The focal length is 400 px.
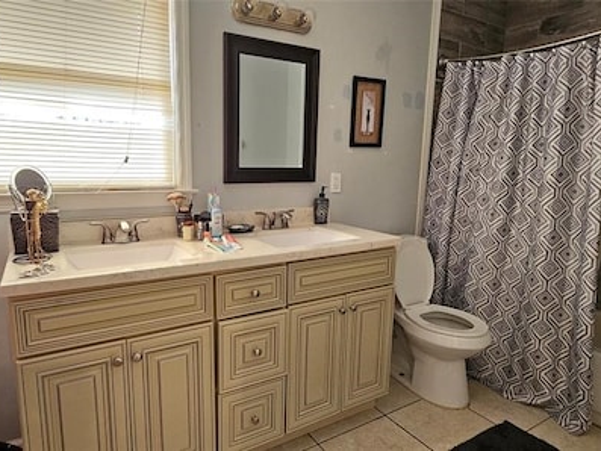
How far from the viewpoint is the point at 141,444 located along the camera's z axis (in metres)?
1.36

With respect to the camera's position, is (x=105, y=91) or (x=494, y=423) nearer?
(x=105, y=91)

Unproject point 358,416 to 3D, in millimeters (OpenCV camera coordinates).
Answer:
(281, 960, 2032)

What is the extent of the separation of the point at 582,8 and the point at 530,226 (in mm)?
1414

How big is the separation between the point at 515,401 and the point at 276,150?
185 cm

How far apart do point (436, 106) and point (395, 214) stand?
0.72m

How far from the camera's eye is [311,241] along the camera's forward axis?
2084 mm

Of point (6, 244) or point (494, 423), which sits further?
point (494, 423)

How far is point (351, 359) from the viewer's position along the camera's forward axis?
1.86 metres

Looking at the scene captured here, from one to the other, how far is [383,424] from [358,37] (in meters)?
2.02

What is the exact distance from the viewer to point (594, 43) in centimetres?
192

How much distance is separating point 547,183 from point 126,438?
7.07 ft

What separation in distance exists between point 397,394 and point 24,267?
1928 mm

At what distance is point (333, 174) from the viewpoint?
228cm

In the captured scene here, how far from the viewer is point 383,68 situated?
2.35 metres

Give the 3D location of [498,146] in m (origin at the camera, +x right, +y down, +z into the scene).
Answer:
(1.07, -0.43, 2.26)

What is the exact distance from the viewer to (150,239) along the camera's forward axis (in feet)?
5.73

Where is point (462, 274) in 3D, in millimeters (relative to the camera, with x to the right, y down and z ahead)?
(968, 297, 2498)

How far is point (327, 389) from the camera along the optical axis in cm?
181

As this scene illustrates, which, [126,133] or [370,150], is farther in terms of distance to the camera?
[370,150]

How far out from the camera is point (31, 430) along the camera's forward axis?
3.80 ft
